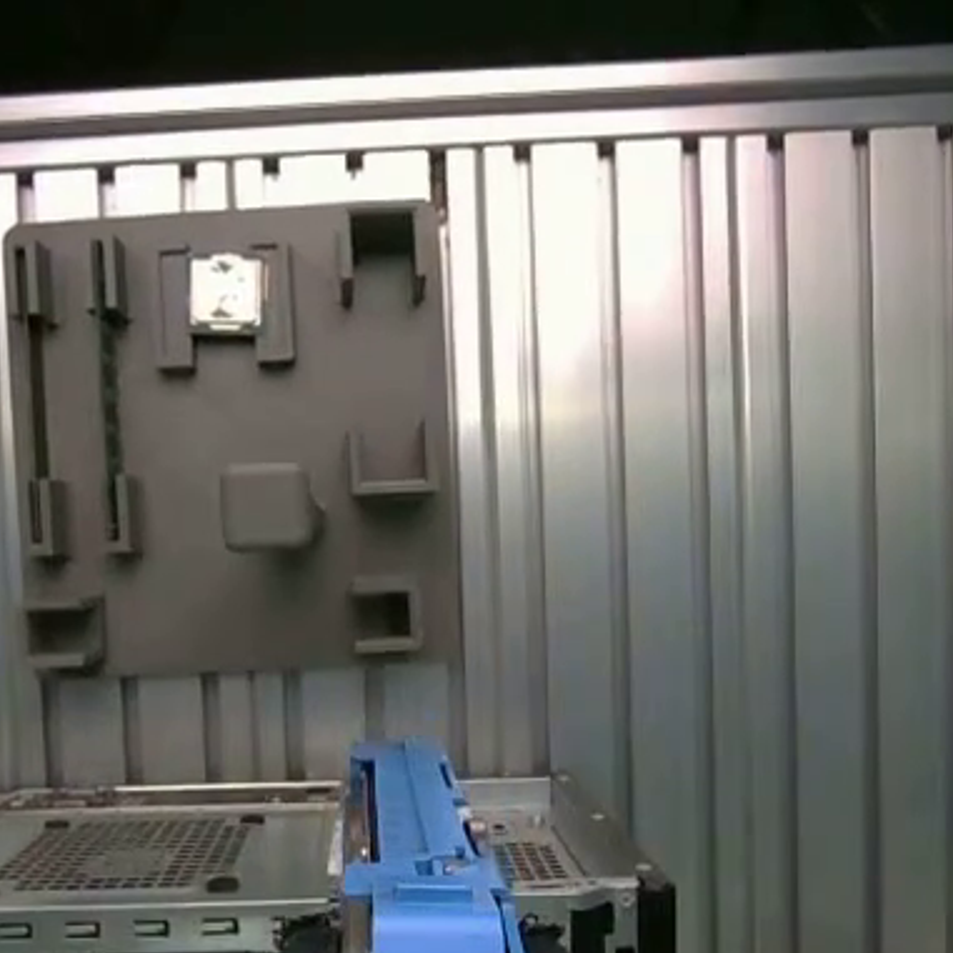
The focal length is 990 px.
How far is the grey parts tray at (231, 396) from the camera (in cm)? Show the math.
Physical size ≈ 21.5 cm
Opposite edges: (220, 212), (247, 669)
Size in the image = √((247 − 220)² + (669 − 212)²) = 458 px
Depth = focal length × physical size ÷ size in the image = 990 × 21.5 ÷ 458 = 46.5 cm
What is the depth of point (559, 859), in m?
0.38
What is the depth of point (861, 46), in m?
1.25
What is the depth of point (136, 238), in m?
0.46
